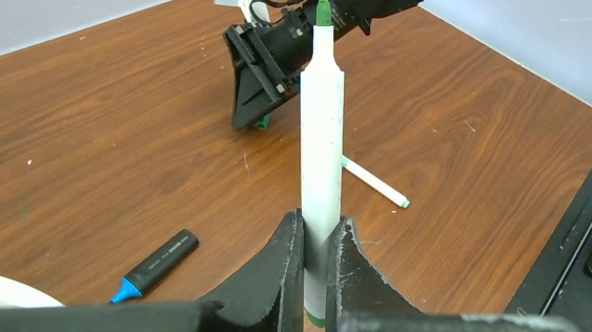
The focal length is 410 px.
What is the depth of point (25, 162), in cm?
46.1
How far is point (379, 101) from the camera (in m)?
0.62
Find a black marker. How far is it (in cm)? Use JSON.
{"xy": [152, 269], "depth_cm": 39.2}
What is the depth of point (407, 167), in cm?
54.9
